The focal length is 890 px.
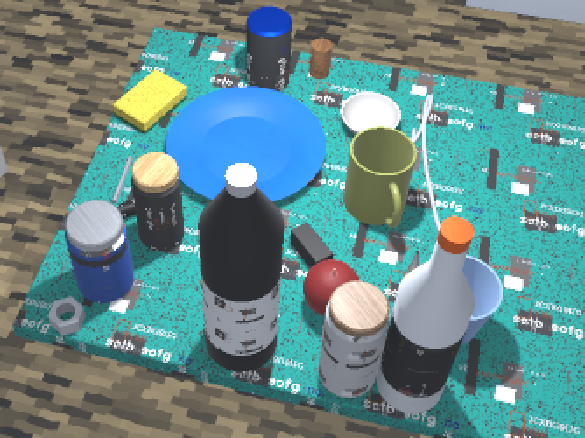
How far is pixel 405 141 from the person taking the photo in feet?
3.860

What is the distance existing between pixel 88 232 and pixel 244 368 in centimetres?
24.4

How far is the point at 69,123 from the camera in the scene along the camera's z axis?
2561 millimetres

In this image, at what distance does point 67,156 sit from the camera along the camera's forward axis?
8.148 feet

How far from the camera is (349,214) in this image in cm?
122.1

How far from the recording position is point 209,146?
1.279 metres

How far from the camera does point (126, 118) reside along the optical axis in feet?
4.241

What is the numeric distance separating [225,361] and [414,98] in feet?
1.735

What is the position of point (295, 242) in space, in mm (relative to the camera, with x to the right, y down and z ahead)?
(3, 31, 1172)

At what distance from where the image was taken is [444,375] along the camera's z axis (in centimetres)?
99.5

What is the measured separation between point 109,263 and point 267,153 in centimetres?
32.5

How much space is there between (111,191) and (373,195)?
1.183ft

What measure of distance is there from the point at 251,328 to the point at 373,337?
136 mm

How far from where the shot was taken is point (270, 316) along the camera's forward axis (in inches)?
39.33

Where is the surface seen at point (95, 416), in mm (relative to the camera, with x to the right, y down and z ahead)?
(-447, 448, 2021)

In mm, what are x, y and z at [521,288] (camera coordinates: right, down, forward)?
(285, 86, 1163)

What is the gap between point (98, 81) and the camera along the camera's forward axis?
2671 mm
